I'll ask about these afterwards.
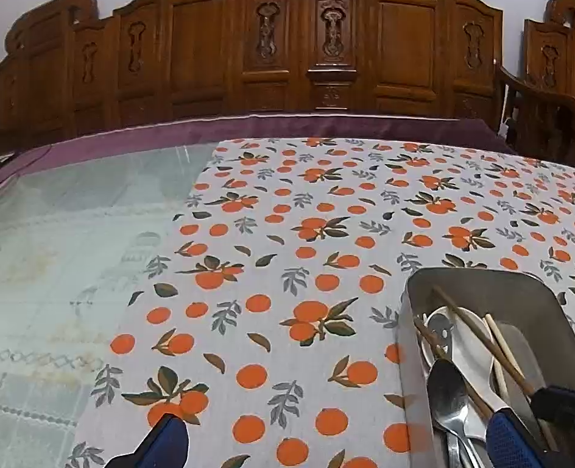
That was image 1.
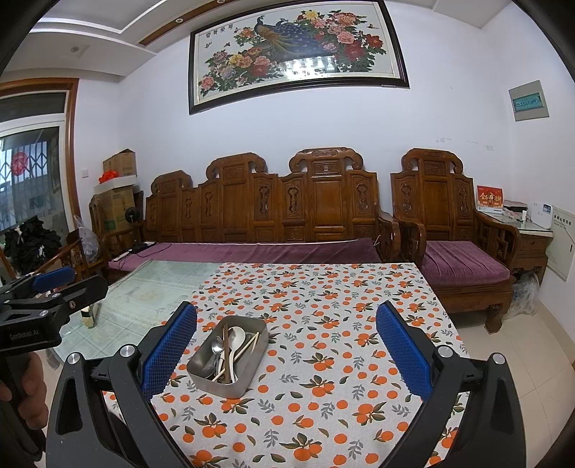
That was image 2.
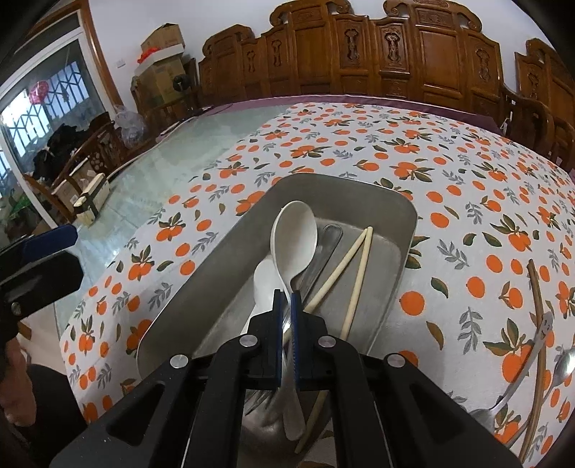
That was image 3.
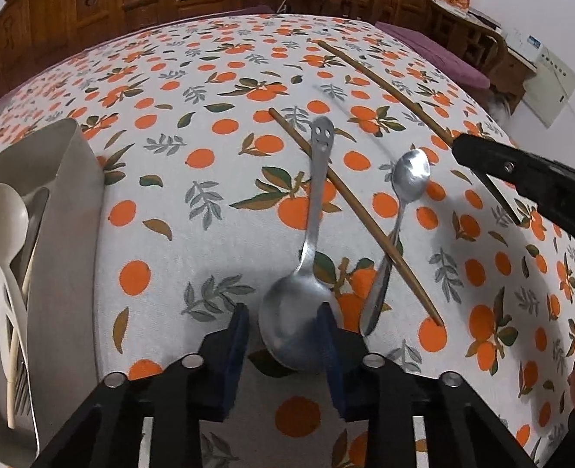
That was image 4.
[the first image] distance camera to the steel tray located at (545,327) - 23.3 centimeters
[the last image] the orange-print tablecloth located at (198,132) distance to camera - 19.6 centimeters
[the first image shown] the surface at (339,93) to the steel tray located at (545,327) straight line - 112.2 centimeters
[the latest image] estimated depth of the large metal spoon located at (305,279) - 13.4 centimeters
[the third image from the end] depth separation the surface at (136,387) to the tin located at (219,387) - 28.7 centimeters
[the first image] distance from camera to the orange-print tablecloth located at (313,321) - 29.3 centimeters
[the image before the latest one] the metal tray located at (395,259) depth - 17.4 centimeters
